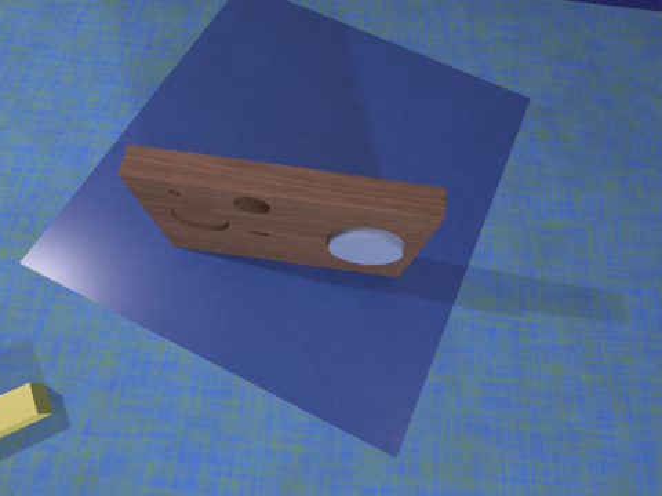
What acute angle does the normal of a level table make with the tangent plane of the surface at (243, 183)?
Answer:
88°.
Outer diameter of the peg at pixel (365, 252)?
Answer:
5 cm.
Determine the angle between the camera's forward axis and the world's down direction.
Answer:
21°.
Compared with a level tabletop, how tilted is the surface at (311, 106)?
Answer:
0°.
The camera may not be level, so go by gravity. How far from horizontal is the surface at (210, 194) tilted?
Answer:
90°.
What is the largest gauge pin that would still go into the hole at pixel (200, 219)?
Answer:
4 cm.
